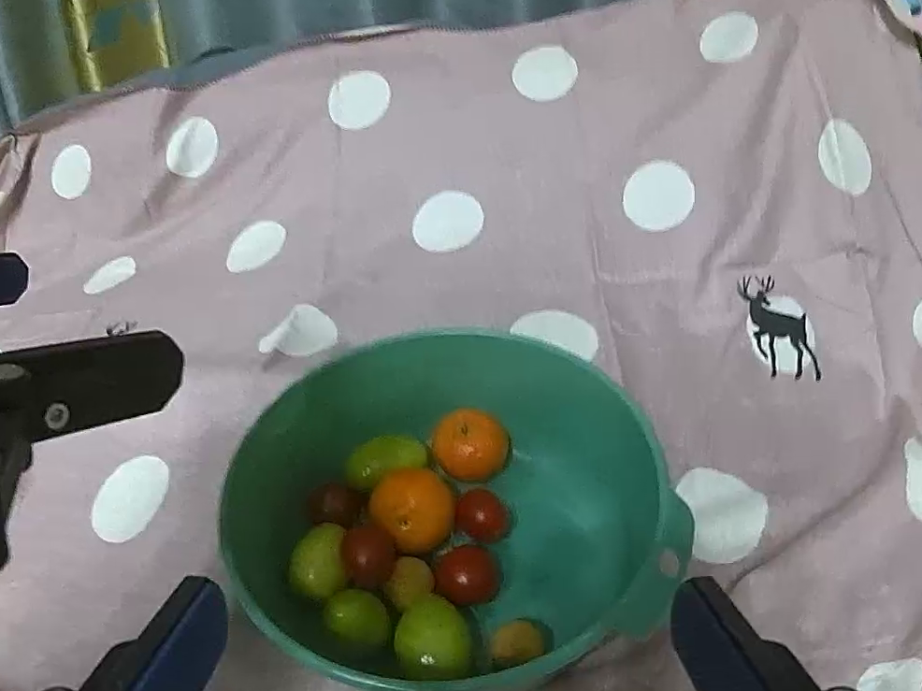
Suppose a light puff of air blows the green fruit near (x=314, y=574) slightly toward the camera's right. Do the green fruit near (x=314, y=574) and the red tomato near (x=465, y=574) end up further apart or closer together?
closer together

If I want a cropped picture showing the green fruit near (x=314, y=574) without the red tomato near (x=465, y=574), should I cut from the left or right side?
right

